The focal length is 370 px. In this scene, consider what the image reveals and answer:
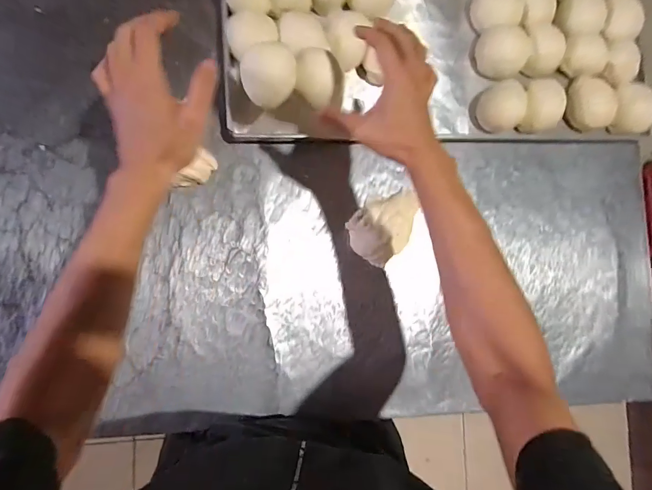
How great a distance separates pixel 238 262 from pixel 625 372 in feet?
2.212

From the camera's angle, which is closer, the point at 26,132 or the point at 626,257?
the point at 26,132

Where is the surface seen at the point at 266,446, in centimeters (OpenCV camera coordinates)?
(-6.3, 20.9, 38.5)

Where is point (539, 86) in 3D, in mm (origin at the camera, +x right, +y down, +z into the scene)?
(348, -257, 602)

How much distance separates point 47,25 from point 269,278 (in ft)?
1.590

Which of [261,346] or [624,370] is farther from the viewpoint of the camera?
[624,370]

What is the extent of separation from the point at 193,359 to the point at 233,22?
1.612 feet

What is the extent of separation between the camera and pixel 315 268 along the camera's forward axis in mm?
565

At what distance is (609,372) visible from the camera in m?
0.625

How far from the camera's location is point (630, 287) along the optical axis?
24.59 inches

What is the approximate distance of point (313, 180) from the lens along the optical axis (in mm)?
571

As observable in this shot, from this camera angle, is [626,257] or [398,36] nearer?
[398,36]

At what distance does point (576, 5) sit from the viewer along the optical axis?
0.629 meters

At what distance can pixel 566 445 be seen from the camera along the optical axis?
0.821ft

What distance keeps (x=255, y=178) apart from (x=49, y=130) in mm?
290

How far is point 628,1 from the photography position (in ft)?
2.095

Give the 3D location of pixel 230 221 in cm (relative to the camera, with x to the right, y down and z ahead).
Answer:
(-14.2, -3.4, 54.6)

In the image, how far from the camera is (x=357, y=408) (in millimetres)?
554

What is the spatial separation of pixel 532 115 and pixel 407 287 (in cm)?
34.3

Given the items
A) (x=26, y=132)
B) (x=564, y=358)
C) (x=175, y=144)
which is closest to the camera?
(x=175, y=144)

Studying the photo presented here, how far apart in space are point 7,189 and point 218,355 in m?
0.369

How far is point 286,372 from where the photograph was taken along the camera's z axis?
543 mm

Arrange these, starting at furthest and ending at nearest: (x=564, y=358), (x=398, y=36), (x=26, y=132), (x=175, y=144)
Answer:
(x=564, y=358) > (x=26, y=132) > (x=398, y=36) > (x=175, y=144)
